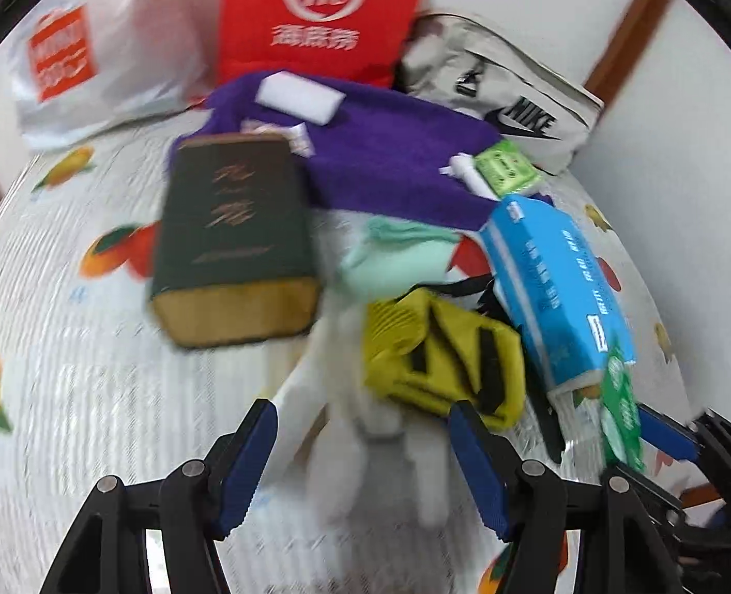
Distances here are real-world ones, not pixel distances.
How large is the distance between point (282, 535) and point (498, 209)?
27.6 centimetres

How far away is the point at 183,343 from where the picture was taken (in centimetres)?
14.9

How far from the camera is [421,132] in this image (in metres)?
0.361

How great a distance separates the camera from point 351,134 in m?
0.311

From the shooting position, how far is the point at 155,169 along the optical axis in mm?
224

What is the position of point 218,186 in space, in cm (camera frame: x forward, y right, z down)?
(14.4, -7.4, -5.8)

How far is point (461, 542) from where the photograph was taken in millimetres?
134

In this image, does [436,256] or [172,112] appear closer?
[436,256]

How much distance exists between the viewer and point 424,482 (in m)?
0.150

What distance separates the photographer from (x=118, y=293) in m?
0.160

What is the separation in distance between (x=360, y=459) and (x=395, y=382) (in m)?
0.043

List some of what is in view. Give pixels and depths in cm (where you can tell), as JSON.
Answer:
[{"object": "blue tissue pack", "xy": [554, 285], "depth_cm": 19.0}, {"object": "small green box", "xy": [505, 166], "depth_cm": 30.6}, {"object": "dark green tin", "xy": [234, 244], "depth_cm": 12.8}, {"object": "white sponge", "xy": [299, 99], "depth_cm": 27.7}, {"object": "white plastic bag", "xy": [84, 63]}, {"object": "purple towel", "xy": [394, 156], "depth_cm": 30.8}]

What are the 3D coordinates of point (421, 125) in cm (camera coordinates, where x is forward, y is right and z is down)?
(36.8, 7.2, -22.4)

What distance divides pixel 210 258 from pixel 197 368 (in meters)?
0.069

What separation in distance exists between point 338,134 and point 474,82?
0.211 m

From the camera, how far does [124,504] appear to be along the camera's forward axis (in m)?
0.052

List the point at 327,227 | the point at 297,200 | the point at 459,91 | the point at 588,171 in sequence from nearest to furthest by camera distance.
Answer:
the point at 297,200 < the point at 327,227 < the point at 459,91 < the point at 588,171

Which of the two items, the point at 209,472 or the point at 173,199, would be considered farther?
the point at 173,199
